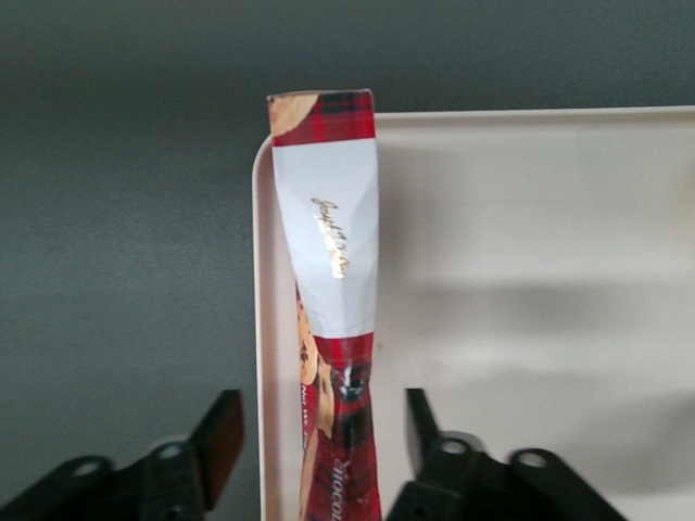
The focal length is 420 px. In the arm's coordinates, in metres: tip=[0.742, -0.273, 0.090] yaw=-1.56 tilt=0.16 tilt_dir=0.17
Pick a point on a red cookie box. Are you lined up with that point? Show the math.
Red cookie box: pixel (331, 326)
Spot straight below the gripper: (319, 400)
Error right in the image ~ 0.005 m
Error up in the image ~ 0.031 m
Image right, in the arm's axes = (cos(yaw), sin(yaw)) = (cos(-1.56), sin(-1.56)) = (0.011, -1.000)
Image up, in the arm's axes = (-sin(yaw), cos(yaw)) = (1.000, 0.011)
Move = error right * image right + error up * image up = 0.005 * (0.011, -1.000) + 0.031 * (1.000, 0.011) = (0.031, -0.005) m
Goal = tip + move = (0.742, -0.273) + (0.031, -0.005) = (0.773, -0.278) m
Distance to move = sqrt(0.031**2 + (-0.005)**2) = 0.031 m
Lined up (within 0.02 m)? 0.031 >= 0.02, so no
